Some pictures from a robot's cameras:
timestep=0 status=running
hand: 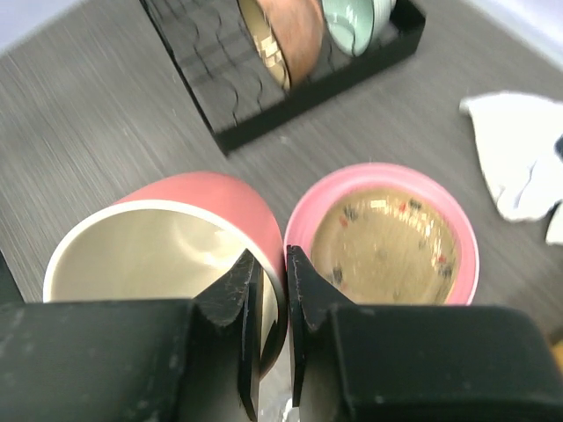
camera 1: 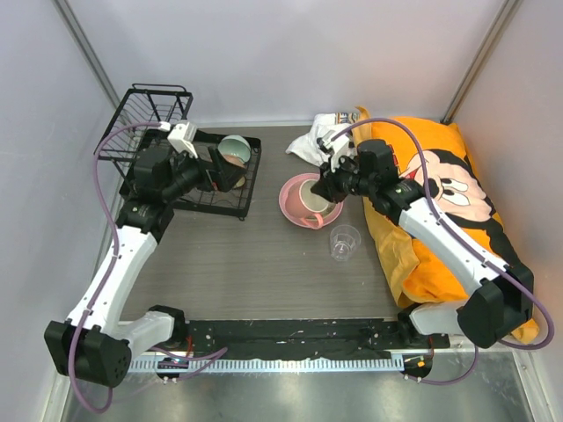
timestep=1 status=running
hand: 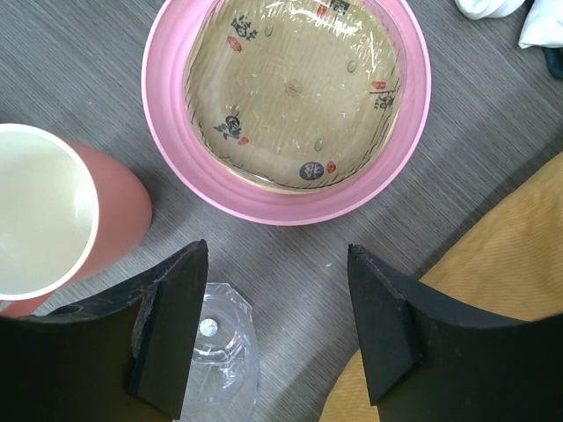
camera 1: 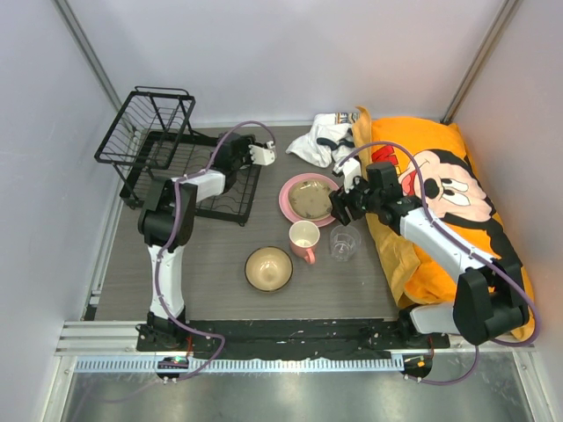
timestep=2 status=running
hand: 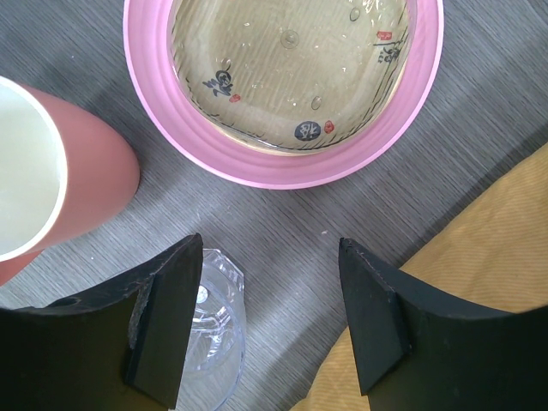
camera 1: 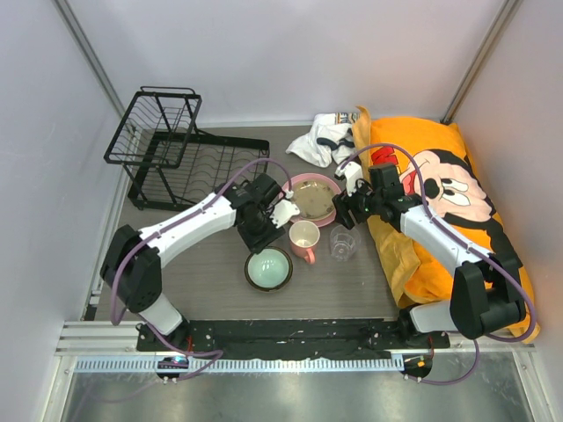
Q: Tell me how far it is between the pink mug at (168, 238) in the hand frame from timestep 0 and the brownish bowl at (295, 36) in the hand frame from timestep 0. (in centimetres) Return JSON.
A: {"estimate_cm": 26.0}
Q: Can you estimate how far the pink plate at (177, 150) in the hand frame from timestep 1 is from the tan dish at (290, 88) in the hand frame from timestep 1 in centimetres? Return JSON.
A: {"estimate_cm": 9.3}
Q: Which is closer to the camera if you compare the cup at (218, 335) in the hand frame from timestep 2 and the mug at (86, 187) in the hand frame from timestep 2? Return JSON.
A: {"estimate": "mug"}
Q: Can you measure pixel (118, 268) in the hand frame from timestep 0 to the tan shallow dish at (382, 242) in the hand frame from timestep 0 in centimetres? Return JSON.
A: {"estimate_cm": 28.8}
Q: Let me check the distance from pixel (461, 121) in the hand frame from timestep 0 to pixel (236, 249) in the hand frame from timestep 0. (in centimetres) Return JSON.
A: {"estimate_cm": 35.0}
